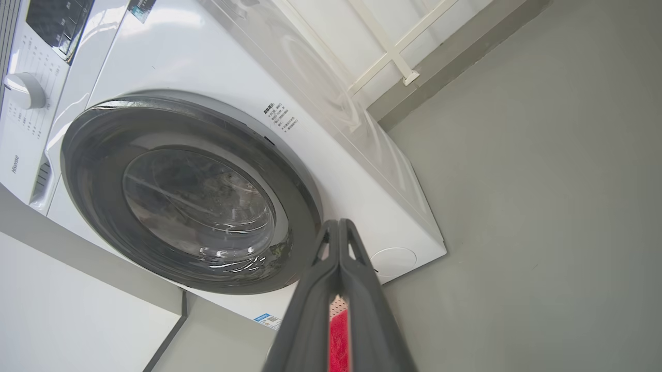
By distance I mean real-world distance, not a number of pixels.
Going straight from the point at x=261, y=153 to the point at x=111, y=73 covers 23.7 cm.
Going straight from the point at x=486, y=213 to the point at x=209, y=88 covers 55.6 cm.
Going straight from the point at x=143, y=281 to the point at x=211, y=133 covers 160.5 cm.
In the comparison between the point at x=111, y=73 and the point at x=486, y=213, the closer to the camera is the point at x=111, y=73.
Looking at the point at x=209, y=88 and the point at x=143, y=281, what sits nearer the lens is the point at x=209, y=88.
